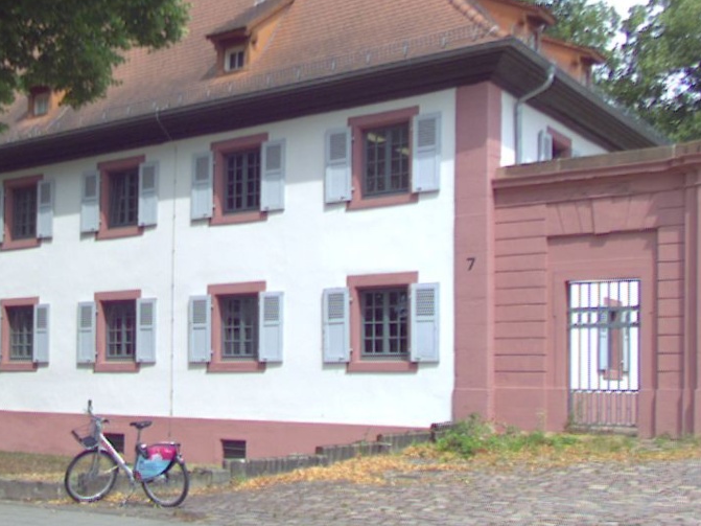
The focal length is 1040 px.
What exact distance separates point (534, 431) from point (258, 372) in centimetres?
536

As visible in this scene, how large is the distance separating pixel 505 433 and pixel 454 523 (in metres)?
8.42

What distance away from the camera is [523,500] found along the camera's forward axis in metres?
11.6

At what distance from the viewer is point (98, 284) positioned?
75.3 feet

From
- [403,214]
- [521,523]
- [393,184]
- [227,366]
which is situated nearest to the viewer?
[521,523]

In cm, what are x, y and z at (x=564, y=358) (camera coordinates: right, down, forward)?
(340, 156, 1832)

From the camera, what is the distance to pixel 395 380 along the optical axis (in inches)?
759

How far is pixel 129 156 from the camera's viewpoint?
2287 centimetres

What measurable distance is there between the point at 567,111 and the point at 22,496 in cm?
1420

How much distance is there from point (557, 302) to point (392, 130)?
4342 millimetres

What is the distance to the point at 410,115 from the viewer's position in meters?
19.7

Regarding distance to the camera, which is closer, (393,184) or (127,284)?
(127,284)

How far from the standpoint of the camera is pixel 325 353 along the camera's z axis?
65.5 feet

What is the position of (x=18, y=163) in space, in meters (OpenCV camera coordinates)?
(-7.99, -2.41, 24.50)

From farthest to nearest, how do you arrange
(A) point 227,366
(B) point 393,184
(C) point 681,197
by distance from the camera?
(B) point 393,184
(A) point 227,366
(C) point 681,197

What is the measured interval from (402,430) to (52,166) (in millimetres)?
10663

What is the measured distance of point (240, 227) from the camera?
2123 centimetres

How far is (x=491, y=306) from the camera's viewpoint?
1859 cm

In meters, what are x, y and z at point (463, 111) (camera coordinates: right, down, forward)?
(1.84, -2.52, 19.17)

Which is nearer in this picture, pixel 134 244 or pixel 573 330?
pixel 573 330

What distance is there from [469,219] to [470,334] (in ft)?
6.28

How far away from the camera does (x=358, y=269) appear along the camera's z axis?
19.8 m

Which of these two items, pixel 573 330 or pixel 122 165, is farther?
pixel 122 165
